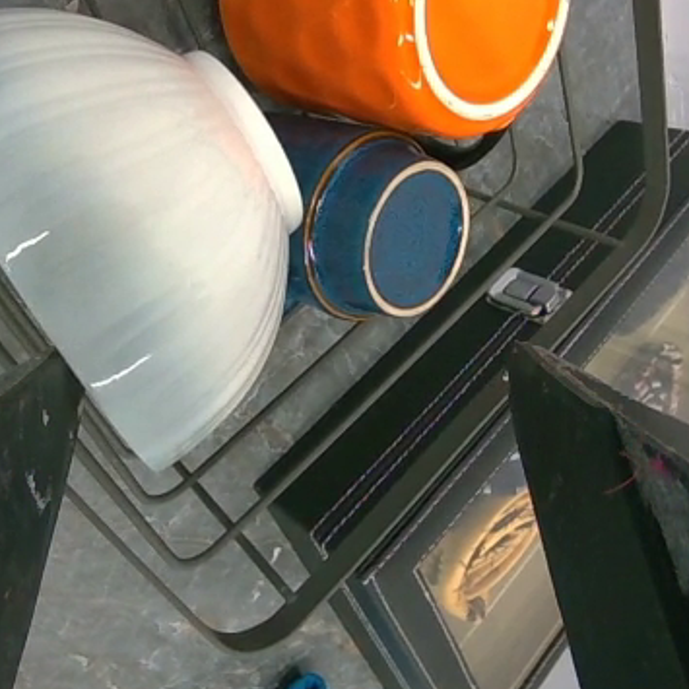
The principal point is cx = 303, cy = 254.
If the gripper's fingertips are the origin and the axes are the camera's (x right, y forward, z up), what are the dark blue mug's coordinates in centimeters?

[2.4, 7.9, 2.3]

